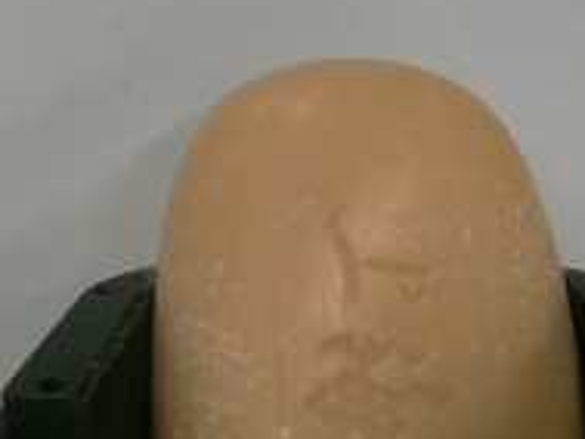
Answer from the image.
Between the spot at pixel (459, 350) and the spot at pixel (273, 41), the greater distance from the camera belongs to the spot at pixel (273, 41).
The straight-line distance between the spot at pixel (410, 180) and the spot at pixel (273, 41) is 69 mm.
Measured in 3D, the distance from the spot at pixel (453, 180) to the spot at pixel (527, 406) is 28 mm.
The spot at pixel (410, 180) is at a depth of 83 mm.
The Euclidean distance from the spot at pixel (153, 273) to the spot at pixel (239, 149) measures 22 mm.
The camera is separated from the spot at pixel (239, 149) by 88 mm.
The spot at pixel (453, 180) sits 84 mm from the camera.
